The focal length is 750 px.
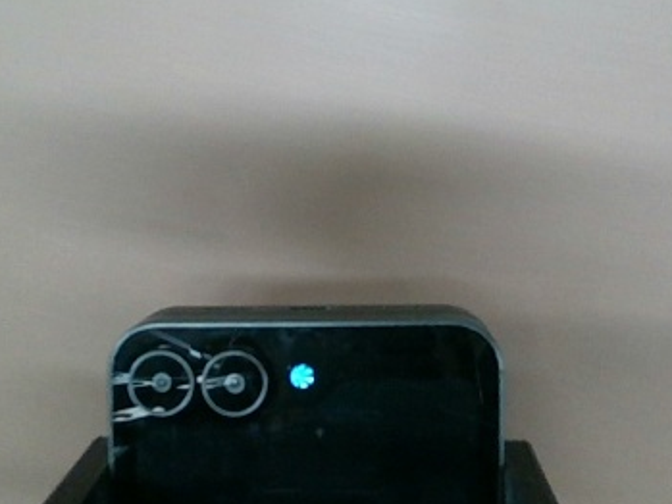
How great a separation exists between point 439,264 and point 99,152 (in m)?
0.098

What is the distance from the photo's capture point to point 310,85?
19.4cm

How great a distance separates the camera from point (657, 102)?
0.619ft

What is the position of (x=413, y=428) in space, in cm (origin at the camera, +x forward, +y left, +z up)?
(13.4, -1.4, -3.1)

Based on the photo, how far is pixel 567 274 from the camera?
202mm

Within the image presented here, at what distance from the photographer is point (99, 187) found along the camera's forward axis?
0.675 feet

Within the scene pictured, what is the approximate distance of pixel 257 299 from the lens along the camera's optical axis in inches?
8.28

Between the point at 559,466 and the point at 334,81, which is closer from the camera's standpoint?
the point at 334,81

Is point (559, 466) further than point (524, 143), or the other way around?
point (559, 466)

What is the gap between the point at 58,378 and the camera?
0.220 meters

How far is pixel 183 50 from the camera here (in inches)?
7.67

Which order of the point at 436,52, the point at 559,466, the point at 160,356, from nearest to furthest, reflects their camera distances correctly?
1. the point at 160,356
2. the point at 436,52
3. the point at 559,466

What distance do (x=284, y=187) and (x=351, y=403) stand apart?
8.3 cm

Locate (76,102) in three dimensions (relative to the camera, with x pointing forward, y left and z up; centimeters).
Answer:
(20.1, 7.0, 4.0)

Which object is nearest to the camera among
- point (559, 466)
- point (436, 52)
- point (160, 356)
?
point (160, 356)

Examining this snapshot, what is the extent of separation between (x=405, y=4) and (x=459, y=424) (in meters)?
0.108

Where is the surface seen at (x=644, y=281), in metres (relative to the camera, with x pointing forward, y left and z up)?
(0.201, -0.084, -0.008)

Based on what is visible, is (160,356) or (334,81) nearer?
(160,356)

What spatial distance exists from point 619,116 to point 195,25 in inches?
4.47

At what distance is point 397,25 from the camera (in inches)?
7.43

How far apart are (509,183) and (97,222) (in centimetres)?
11.3

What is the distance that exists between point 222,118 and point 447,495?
11.3 centimetres

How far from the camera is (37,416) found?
0.223 meters
